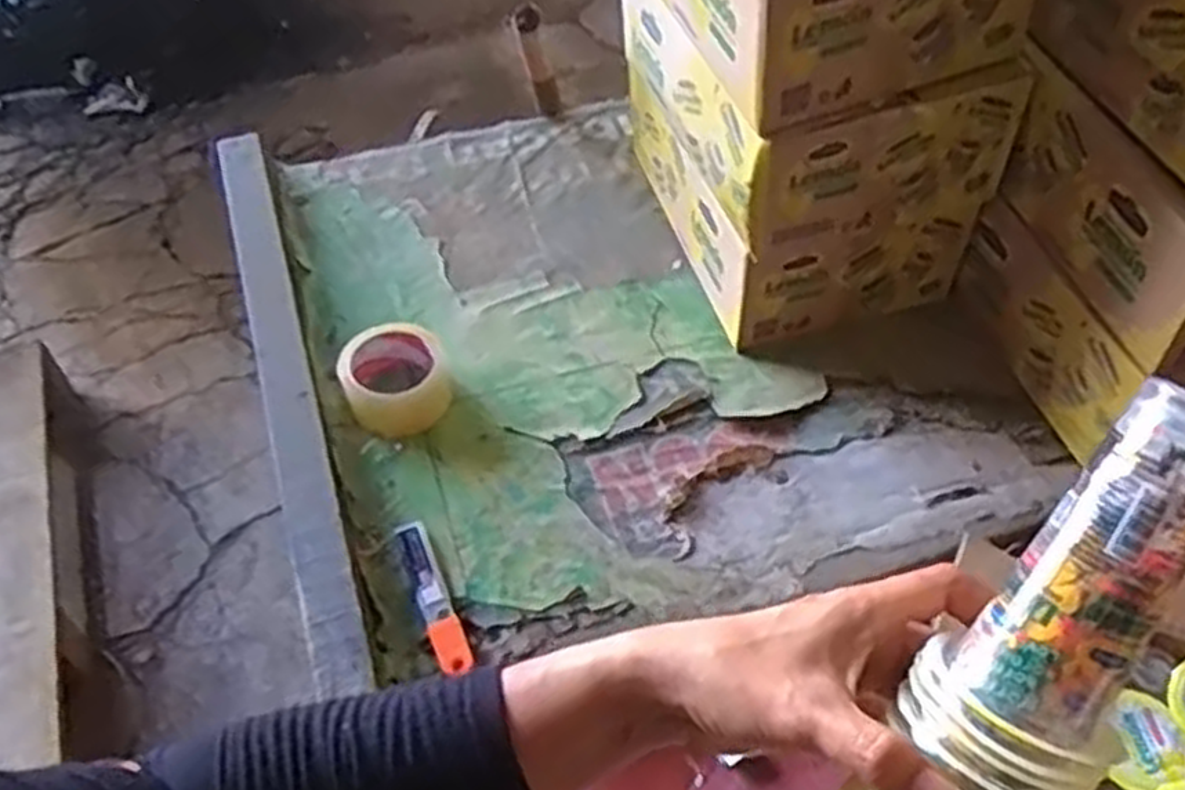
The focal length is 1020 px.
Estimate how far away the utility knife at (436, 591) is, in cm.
83.9
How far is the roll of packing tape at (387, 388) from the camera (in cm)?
94.2
